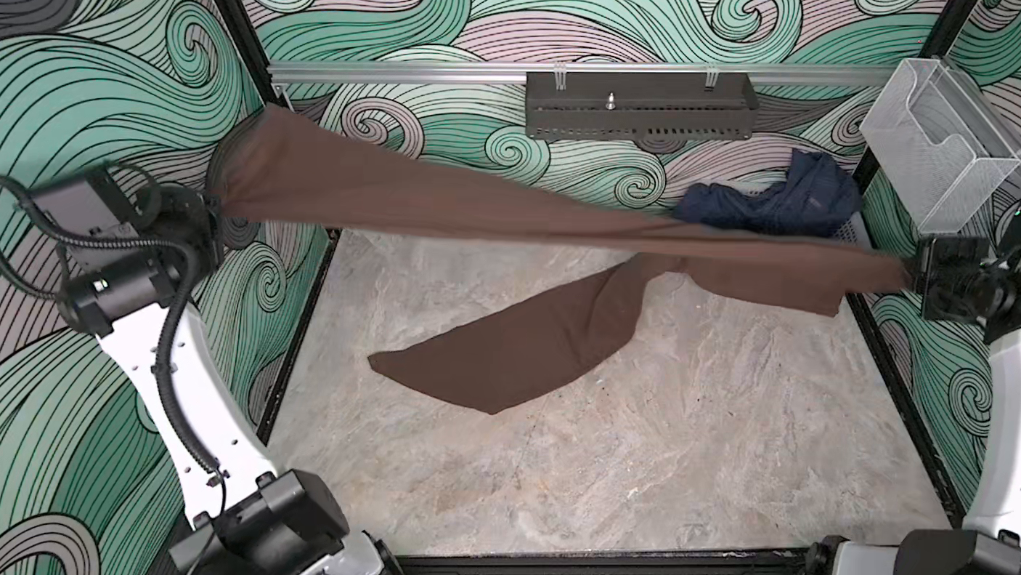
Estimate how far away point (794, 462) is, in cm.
89.2
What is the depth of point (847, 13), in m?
0.92
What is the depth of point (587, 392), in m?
0.97
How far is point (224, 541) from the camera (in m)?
0.38
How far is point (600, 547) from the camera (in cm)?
80.2
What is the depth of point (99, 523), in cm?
64.7
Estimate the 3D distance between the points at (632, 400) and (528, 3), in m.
0.72
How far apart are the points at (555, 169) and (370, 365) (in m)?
0.57
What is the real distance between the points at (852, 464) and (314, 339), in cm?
101.0
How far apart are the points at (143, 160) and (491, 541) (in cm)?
73.6
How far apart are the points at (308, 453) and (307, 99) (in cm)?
66.6
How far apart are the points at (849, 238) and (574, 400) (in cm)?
68.8
